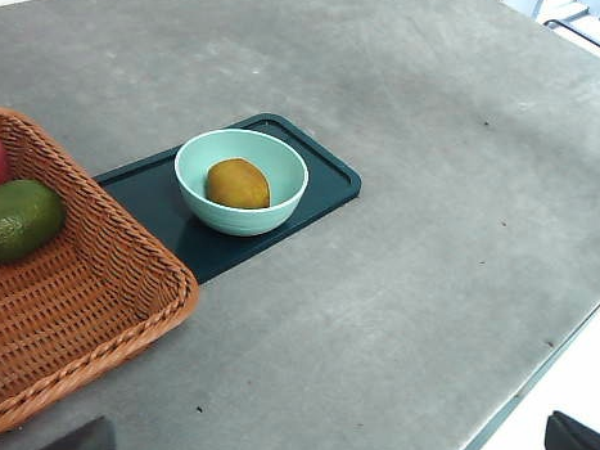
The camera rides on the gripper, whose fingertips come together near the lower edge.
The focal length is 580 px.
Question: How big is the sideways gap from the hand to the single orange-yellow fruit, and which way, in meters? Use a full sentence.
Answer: Compared with the fingertips, the single orange-yellow fruit sits off to the side by 0.086 m to the left.

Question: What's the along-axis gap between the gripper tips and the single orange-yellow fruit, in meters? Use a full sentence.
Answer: The approach-axis offset between the TCP and the single orange-yellow fruit is 0.431 m.

